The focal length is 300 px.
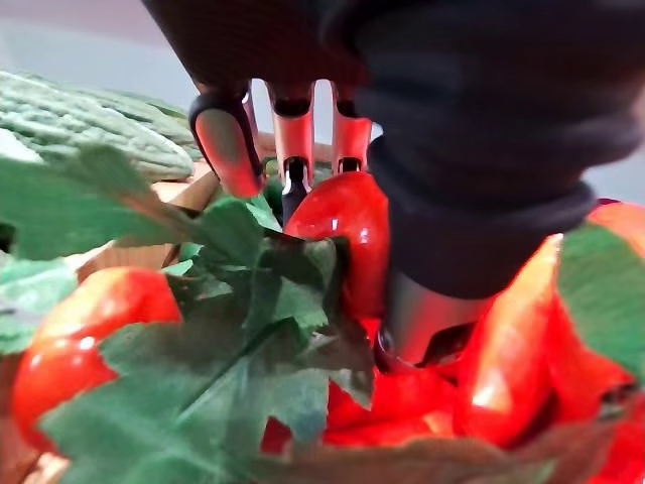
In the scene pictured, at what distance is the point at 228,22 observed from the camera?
2.74 inches

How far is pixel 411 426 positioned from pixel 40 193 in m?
0.152

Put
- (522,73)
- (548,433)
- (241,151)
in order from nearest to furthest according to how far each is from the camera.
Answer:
(522,73) < (548,433) < (241,151)

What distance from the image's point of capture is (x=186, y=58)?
0.083 meters

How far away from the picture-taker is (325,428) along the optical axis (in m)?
0.098

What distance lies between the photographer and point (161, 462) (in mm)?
78

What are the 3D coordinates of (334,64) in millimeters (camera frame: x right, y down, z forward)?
(1, -48, 79)

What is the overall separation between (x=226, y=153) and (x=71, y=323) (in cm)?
7.7

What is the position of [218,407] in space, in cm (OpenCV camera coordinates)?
(-3.2, 4.4, 8.6)

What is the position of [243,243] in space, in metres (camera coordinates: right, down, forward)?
(-0.030, -0.003, 0.105)

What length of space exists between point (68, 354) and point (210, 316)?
0.128ft

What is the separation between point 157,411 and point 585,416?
0.122 meters

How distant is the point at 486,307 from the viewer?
0.077 meters

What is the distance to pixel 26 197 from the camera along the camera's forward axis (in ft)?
0.318

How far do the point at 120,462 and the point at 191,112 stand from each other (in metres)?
0.108

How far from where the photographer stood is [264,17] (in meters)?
0.067

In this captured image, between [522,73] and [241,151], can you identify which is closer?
[522,73]

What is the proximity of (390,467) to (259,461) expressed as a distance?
0.036m

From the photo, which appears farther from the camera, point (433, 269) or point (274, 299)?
point (274, 299)

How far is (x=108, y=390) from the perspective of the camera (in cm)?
8.1

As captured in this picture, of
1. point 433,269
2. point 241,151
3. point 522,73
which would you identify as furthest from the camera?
point 241,151

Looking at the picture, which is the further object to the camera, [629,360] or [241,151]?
[241,151]

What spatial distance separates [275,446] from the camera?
91 millimetres
